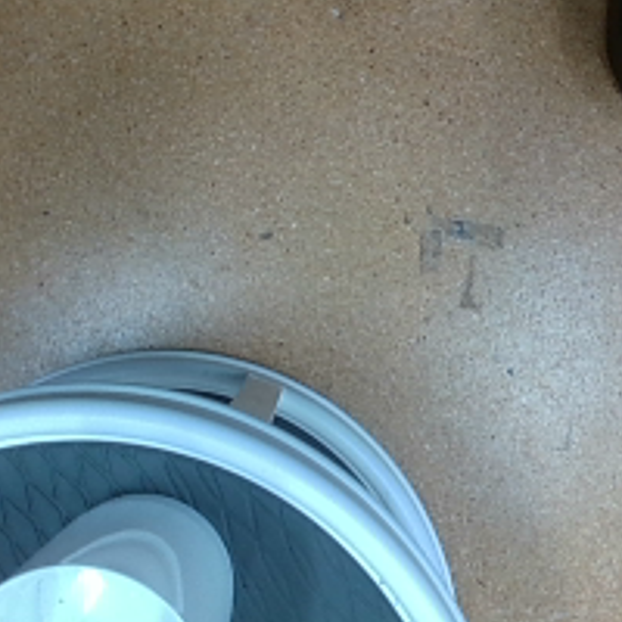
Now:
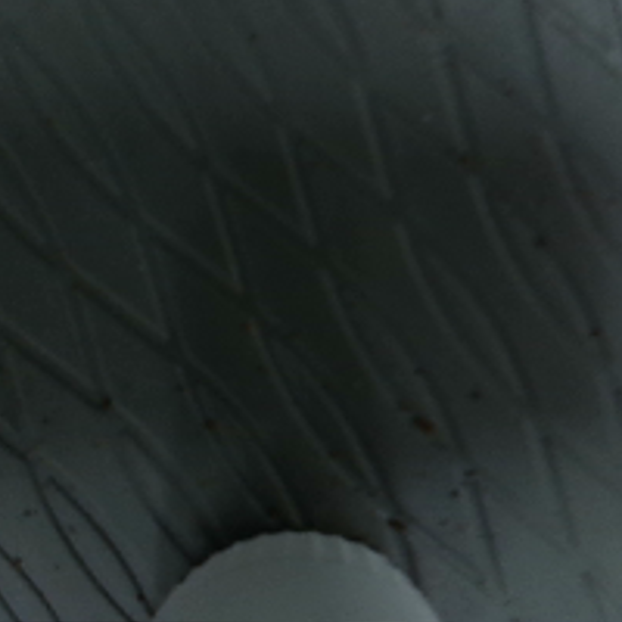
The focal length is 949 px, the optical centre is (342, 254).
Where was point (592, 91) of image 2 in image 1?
out of view
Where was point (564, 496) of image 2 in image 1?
out of view
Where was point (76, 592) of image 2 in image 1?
out of view
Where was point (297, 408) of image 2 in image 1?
out of view
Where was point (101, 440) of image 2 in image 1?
out of view
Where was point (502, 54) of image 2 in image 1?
out of view
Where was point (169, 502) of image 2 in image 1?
out of view
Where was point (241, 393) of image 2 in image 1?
out of view
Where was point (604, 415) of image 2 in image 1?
out of view
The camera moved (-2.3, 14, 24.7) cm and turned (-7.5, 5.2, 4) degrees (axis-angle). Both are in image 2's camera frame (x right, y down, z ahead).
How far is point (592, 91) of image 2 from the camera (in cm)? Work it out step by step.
Match in image 1: out of view, so can't triangulate
Estimated depth: about 10.7 cm
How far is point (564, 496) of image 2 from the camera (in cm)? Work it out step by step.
Match in image 1: out of view, so can't triangulate
Estimated depth: about 11.1 cm
